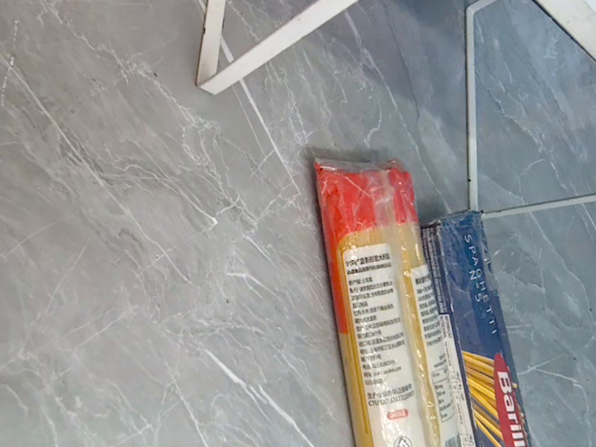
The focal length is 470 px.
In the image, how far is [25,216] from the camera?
19.6 cm

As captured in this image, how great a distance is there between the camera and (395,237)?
0.32 meters

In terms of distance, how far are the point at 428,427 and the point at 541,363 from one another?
23.8 centimetres

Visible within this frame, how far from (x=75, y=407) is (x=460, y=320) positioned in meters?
0.26

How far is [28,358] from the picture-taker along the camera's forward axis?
191mm

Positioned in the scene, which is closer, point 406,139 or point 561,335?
point 406,139

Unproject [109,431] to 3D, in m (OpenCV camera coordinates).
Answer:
(-0.088, 0.090, 0.211)

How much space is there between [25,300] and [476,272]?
300mm

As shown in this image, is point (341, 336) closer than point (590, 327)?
Yes

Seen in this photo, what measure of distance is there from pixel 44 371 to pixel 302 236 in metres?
0.17

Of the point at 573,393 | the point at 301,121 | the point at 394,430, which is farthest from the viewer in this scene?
the point at 573,393

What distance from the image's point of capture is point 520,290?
49.2 cm

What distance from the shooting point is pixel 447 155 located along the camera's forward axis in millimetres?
441

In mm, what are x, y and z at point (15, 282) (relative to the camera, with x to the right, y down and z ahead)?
(-123, 24, 190)

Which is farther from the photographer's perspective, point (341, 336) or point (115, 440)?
point (341, 336)

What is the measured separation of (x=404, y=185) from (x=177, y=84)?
0.16m

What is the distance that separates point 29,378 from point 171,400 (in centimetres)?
7.0

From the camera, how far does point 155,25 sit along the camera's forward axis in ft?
0.84

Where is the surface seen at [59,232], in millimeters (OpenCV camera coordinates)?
(-111, 4, 206)

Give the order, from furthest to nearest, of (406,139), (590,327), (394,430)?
1. (590,327)
2. (406,139)
3. (394,430)

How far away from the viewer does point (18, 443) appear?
18.4cm

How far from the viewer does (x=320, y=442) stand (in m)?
0.29

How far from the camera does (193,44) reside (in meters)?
0.27
